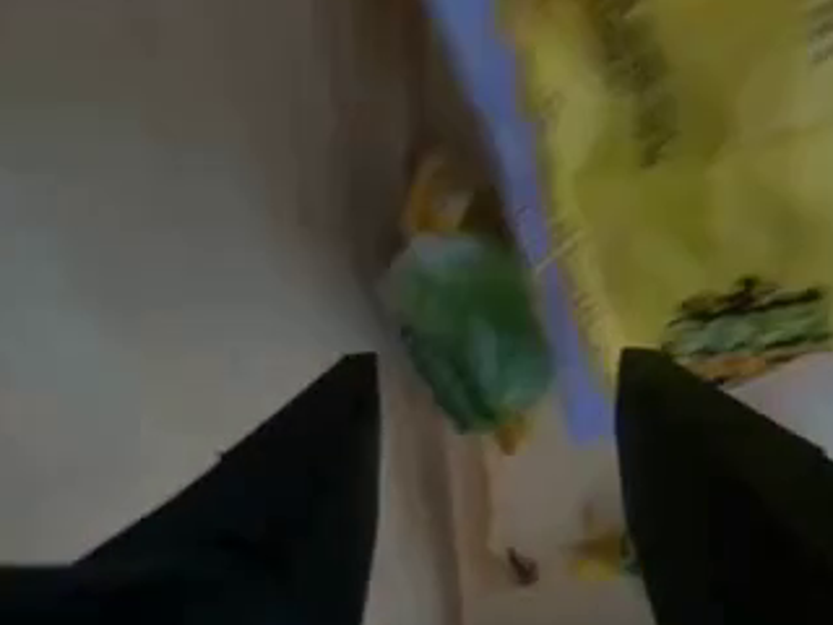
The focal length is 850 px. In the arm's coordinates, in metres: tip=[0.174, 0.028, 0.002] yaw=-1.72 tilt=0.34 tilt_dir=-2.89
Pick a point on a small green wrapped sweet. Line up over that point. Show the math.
Small green wrapped sweet: pixel (472, 332)
Spot straight below the gripper: (474, 367)
Gap right in the picture ≈ -0.001 m
Gap up in the picture ≈ 0.005 m
Picture right, in the arm's axes = (cos(yaw), sin(yaw)) = (cos(-1.72), sin(-1.72)) = (-0.149, -0.989)
Picture up, in the arm's axes = (-sin(yaw), cos(yaw)) = (0.989, -0.149)
Move = gap right · picture right + gap up · picture up = -0.001 · (-0.149, -0.989) + 0.005 · (0.989, -0.149) = (0.005, 0.000) m
New position = tip + move = (0.174, 0.028) + (0.005, 0.000) = (0.179, 0.028) m
Length of the move = √(0.005² + 0.000²) = 0.005 m
Lined up to begin with (within 0.02 m)? 0.005 < 0.02, so yes
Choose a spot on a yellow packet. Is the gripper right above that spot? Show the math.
Yellow packet: pixel (782, 79)
Spot straight below the gripper: (474, 367)
Gap right in the picture ≈ 0.033 m
Gap up in the picture ≈ 0.038 m
Picture right, in the arm's axes = (cos(yaw), sin(yaw)) = (cos(-1.72), sin(-1.72)) = (-0.149, -0.989)
Picture up, in the arm's axes = (-sin(yaw), cos(yaw)) = (0.989, -0.149)
Move = gap right · picture right + gap up · picture up = 0.033 · (-0.149, -0.989) + 0.038 · (0.989, -0.149) = (0.033, -0.038) m
New position = tip + move = (0.174, 0.028) + (0.033, -0.038) = (0.207, -0.010) m
Length of the move = √(0.033² + (-0.038)²) = 0.050 m
Lined up (within 0.02 m)? 0.050 ≥ 0.02, so no
